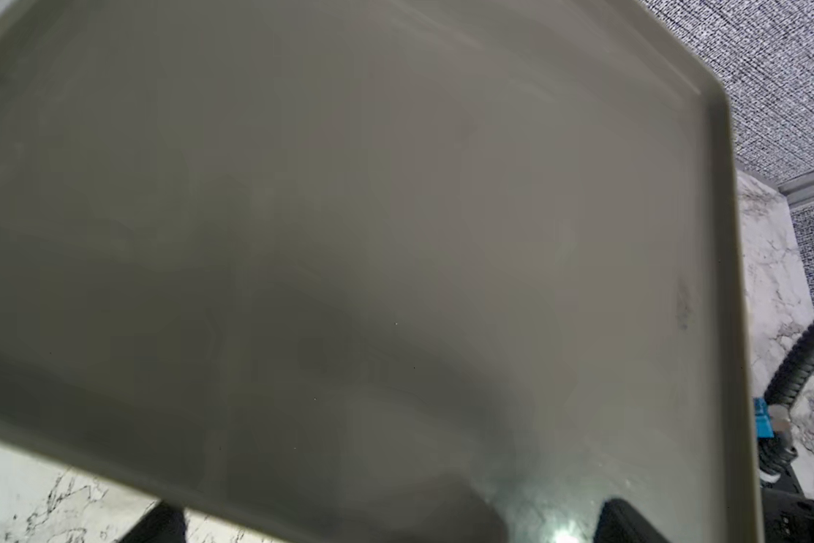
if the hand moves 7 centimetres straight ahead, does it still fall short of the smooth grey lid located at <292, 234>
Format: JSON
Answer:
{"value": false}
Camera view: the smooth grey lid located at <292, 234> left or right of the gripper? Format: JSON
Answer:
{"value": "left"}
